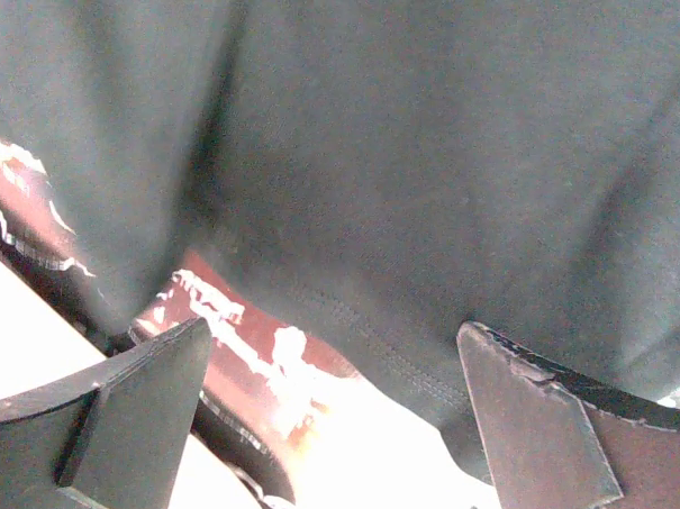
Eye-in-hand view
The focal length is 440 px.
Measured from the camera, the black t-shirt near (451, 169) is 12.7 cm away.
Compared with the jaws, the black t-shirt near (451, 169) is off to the right.
